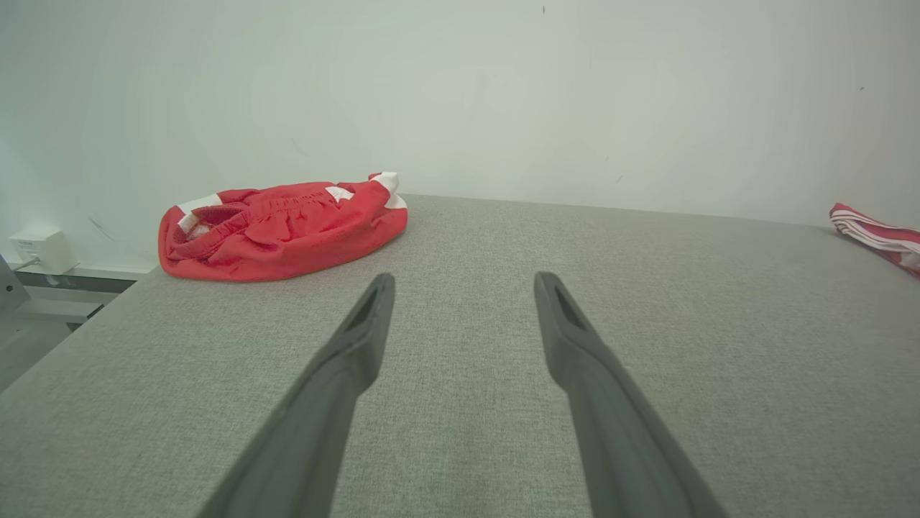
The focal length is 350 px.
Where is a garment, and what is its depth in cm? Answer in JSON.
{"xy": [250, 234], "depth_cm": 30.5}
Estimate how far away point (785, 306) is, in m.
0.299
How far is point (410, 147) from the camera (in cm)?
61.8
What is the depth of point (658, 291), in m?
0.304
